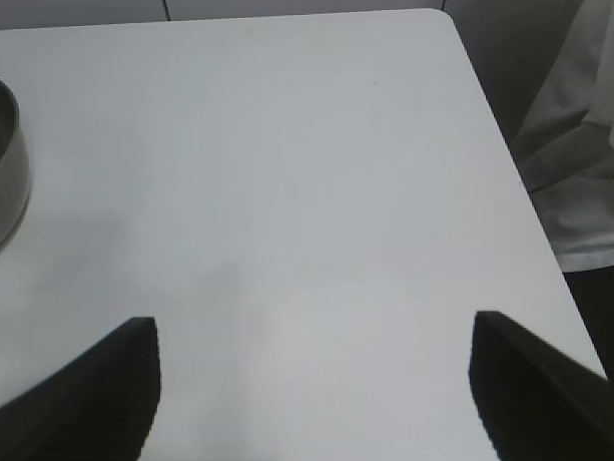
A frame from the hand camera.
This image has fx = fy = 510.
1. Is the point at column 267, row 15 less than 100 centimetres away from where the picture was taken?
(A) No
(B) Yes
B
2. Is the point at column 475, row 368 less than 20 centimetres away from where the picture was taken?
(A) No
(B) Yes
B
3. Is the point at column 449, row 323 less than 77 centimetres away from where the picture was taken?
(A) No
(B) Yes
B
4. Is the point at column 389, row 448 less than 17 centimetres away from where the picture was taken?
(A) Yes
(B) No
B
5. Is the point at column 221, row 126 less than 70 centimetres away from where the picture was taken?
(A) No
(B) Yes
B
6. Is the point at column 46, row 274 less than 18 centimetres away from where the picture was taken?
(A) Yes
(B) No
B
